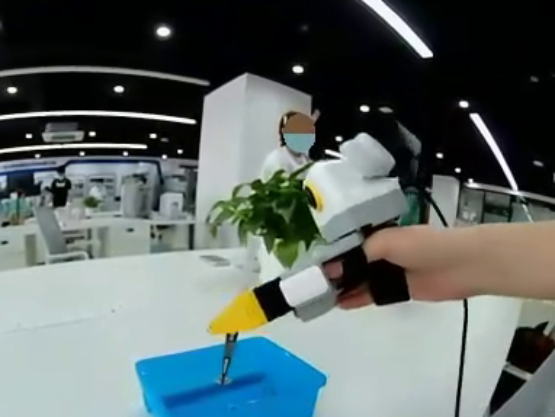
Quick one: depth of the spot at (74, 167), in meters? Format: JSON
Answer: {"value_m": 4.384}
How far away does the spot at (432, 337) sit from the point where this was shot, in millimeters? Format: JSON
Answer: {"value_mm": 524}
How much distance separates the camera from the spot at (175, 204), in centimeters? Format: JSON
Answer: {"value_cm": 349.5}
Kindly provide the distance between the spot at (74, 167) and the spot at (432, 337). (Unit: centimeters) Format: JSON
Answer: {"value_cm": 544.8}
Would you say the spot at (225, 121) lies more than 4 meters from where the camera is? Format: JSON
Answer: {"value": false}
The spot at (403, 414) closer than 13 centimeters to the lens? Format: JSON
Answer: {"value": false}
